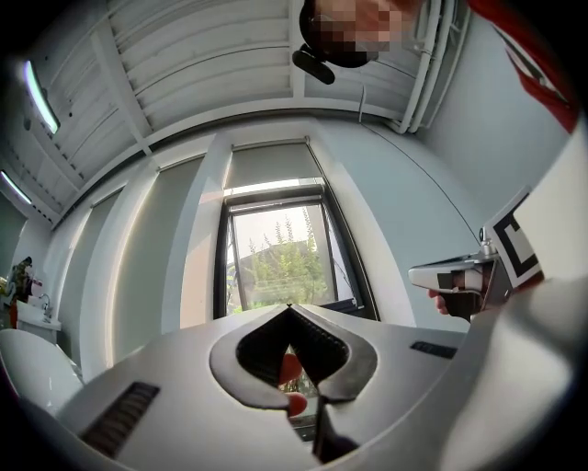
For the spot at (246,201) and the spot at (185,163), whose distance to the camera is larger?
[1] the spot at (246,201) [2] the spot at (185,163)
[2] the spot at (185,163)
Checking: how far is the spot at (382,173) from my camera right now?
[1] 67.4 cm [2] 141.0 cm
[1] 67.4 cm
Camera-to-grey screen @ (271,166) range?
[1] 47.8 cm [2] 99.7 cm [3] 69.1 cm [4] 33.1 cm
[2] 99.7 cm
